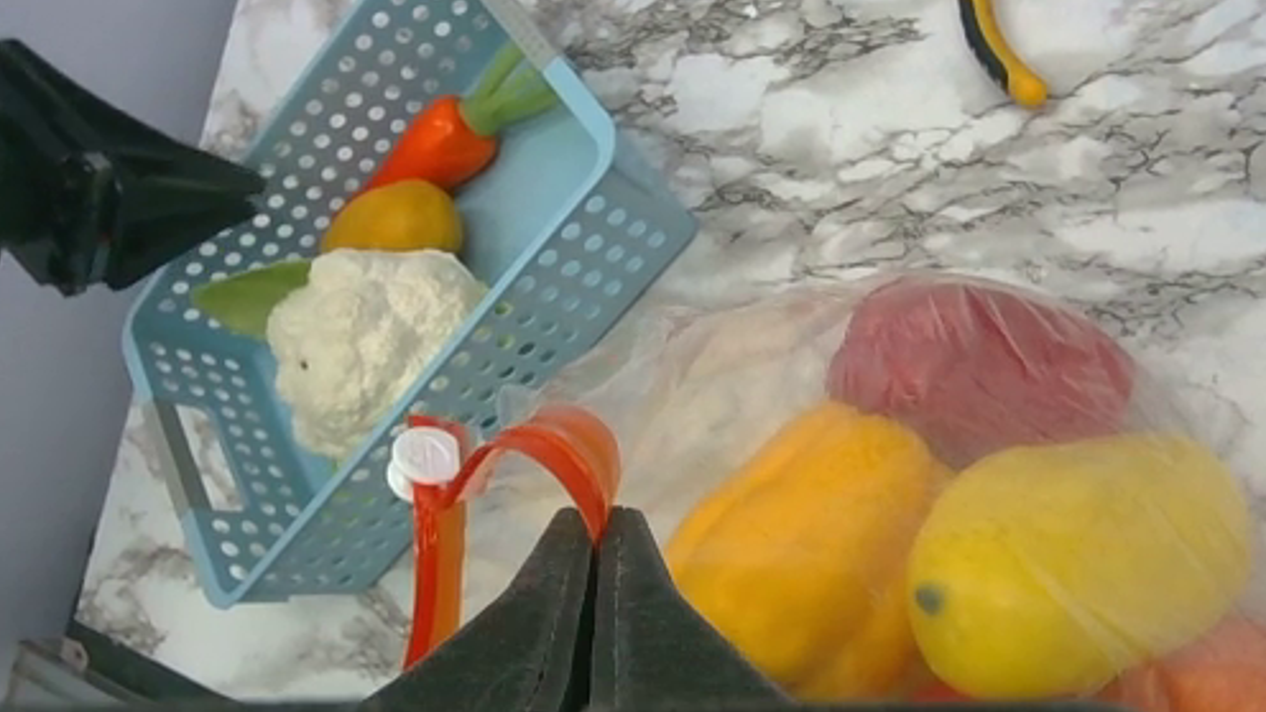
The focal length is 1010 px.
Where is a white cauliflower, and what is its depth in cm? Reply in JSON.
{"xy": [358, 333], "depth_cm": 46.5}
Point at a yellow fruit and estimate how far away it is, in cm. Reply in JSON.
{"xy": [1073, 562], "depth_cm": 22.4}
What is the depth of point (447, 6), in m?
0.531
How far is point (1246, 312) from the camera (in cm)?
32.8
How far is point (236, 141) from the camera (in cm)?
70.7
